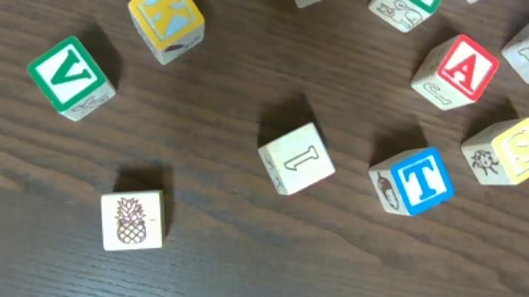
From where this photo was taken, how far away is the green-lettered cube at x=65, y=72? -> 21.9 cm
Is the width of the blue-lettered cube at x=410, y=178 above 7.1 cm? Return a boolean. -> false
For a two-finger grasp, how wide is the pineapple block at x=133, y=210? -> 3.1 cm
